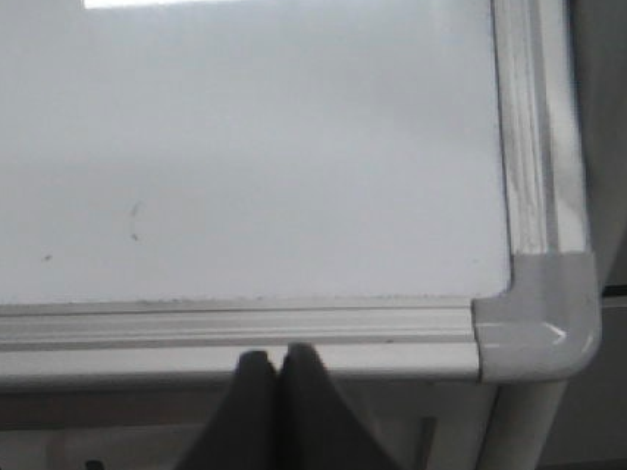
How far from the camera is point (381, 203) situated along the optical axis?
18.5 centimetres

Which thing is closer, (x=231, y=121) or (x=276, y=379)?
(x=276, y=379)

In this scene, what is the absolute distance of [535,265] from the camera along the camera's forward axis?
18.3cm

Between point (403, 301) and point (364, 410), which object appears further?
point (364, 410)

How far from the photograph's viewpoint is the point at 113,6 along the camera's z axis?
191 millimetres

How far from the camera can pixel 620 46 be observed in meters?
0.172

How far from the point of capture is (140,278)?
0.584 ft

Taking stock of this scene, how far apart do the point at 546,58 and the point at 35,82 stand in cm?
13.5

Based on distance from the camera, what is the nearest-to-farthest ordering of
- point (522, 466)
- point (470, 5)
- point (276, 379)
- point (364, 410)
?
point (276, 379), point (470, 5), point (364, 410), point (522, 466)

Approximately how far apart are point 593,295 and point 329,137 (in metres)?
0.076

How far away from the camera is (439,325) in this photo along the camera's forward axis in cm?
17.8

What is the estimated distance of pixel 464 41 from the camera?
19.4 cm

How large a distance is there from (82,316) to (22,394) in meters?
0.025

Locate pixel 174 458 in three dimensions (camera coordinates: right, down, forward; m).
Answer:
(-0.059, 0.095, 0.308)

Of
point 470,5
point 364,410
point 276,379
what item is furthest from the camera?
point 364,410

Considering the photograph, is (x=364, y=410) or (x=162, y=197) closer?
(x=162, y=197)

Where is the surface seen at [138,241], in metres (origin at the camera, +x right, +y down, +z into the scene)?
(-0.044, 0.002, 0.180)

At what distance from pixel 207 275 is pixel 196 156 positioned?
0.031 metres

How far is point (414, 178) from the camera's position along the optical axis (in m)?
0.187

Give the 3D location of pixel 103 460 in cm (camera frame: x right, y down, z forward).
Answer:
(-8.9, 9.5, 30.5)

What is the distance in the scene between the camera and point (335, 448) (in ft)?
0.275

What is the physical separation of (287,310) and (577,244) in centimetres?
7.4

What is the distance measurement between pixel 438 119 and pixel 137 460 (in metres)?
0.203
